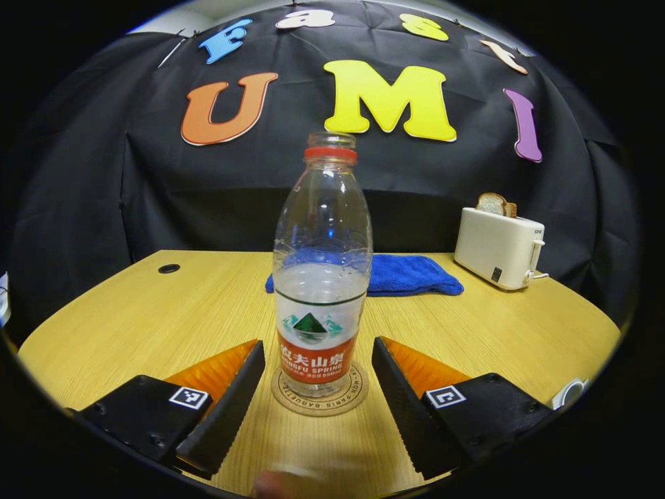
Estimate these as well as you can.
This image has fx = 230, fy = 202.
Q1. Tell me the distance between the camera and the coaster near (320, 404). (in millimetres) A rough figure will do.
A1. About 134 millimetres.

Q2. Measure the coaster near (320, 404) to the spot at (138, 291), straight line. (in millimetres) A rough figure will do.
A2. About 370 millimetres.

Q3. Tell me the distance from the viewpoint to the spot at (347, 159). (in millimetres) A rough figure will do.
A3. About 103 millimetres.

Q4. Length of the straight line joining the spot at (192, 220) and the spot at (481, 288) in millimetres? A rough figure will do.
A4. About 681 millimetres.

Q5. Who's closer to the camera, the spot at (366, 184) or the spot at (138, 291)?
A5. The spot at (138, 291).

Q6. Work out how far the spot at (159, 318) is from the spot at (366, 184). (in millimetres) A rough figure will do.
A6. About 472 millimetres.

